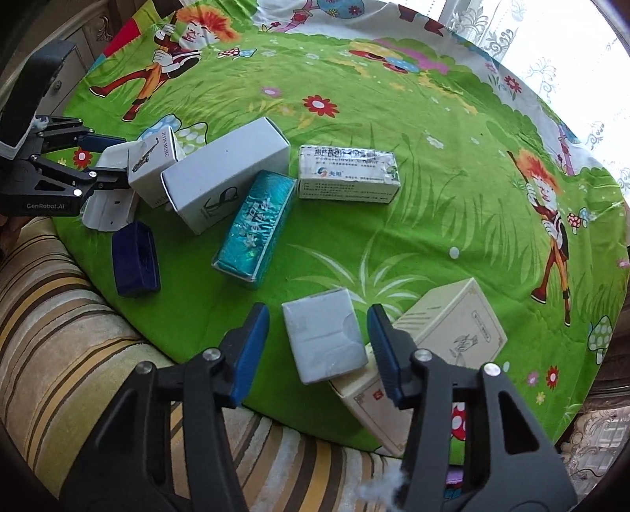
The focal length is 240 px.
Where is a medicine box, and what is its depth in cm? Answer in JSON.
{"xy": [347, 173], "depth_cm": 16.1}
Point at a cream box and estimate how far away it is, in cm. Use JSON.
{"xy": [449, 331], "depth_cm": 10.6}
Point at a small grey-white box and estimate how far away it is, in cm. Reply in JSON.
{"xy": [325, 335], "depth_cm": 10.6}
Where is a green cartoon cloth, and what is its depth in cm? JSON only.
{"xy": [394, 99], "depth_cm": 24.2}
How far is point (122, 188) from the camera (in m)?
0.159
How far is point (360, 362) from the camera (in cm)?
10.3
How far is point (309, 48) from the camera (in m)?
0.275
